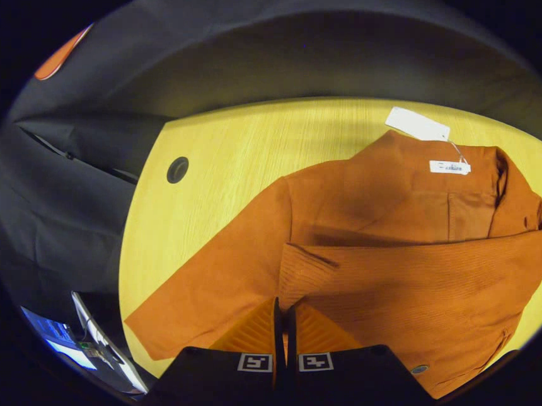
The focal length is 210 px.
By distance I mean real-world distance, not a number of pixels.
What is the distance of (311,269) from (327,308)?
0.047m

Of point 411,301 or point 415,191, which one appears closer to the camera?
point 411,301

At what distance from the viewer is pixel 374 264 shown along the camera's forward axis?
160 mm

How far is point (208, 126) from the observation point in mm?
357

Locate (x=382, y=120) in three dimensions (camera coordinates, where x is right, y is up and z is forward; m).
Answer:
(0.146, 0.127, 0.220)

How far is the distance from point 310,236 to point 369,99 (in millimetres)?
240

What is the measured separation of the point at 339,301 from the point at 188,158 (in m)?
0.352

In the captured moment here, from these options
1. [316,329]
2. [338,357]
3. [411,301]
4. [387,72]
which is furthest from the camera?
[387,72]

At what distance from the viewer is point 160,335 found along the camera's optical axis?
24.6cm

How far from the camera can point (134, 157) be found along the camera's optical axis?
0.494 m

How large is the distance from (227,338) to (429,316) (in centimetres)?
18.7

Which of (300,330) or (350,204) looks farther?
(350,204)

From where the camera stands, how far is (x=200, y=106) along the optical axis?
33.6 cm

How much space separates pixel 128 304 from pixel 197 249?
28.3 centimetres

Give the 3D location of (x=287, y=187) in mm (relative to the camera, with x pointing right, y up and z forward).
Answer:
(18, 21, 231)

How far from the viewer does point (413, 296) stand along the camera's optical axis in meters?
0.139

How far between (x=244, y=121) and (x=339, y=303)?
32.5 centimetres

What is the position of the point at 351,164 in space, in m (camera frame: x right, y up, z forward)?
(0.087, 0.048, 0.206)

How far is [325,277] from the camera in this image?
166 millimetres

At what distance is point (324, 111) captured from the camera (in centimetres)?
26.1

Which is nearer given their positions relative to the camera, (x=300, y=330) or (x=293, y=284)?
(x=300, y=330)

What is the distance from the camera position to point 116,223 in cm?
56.5

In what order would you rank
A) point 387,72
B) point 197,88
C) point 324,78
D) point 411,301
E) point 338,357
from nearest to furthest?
point 338,357 → point 411,301 → point 387,72 → point 324,78 → point 197,88
